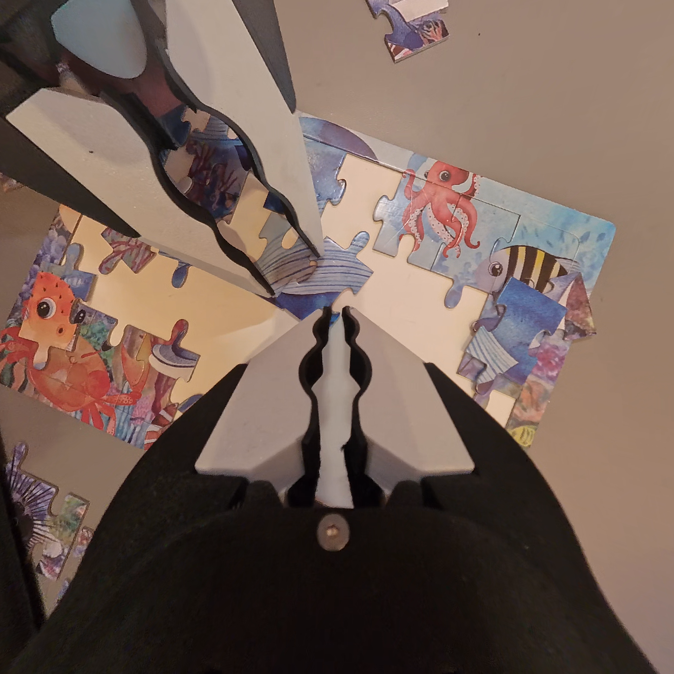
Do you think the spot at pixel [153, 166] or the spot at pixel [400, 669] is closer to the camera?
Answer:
The spot at pixel [400, 669] is closest.
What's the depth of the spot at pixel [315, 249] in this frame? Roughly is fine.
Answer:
Its depth is about 15 centimetres.
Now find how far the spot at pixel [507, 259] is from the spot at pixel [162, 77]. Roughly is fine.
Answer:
My estimate is 18 centimetres.
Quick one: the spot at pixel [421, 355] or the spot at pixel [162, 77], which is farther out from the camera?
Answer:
The spot at pixel [421, 355].
